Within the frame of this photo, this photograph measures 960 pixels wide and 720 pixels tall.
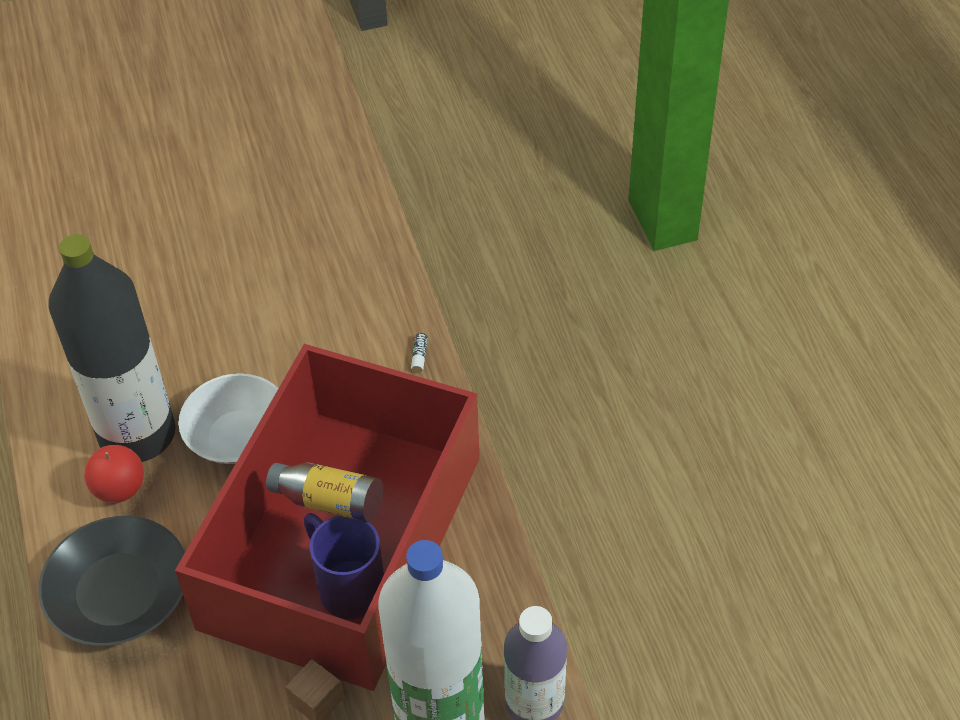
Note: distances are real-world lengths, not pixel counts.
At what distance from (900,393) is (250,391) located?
1373 mm

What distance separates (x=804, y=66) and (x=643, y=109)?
625 millimetres

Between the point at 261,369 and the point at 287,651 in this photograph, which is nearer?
the point at 287,651

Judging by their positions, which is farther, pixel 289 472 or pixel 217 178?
pixel 217 178

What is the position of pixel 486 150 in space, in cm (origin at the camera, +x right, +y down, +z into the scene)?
(1.3, -41.8, 311.4)

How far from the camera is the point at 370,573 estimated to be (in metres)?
1.557

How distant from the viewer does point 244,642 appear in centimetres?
158.4

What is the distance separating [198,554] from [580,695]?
1.325 ft

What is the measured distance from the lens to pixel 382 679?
156.7 cm

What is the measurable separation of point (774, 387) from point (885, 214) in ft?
1.596

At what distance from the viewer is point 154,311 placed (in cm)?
187.4

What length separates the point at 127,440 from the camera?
1.703 m

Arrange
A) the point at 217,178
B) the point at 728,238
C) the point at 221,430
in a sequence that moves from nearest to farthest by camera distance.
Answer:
1. the point at 221,430
2. the point at 217,178
3. the point at 728,238

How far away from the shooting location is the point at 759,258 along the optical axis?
292.1cm

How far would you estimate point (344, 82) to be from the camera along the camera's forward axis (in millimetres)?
2120

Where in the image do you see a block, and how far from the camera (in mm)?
[314, 691], 1518 mm

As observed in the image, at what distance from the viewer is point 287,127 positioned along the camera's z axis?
2068 millimetres

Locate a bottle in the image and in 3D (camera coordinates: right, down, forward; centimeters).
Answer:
(535,667), at (5.1, 28.4, 144.1)

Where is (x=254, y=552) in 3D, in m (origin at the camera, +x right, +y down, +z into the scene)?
(-0.240, 0.205, 1.659)
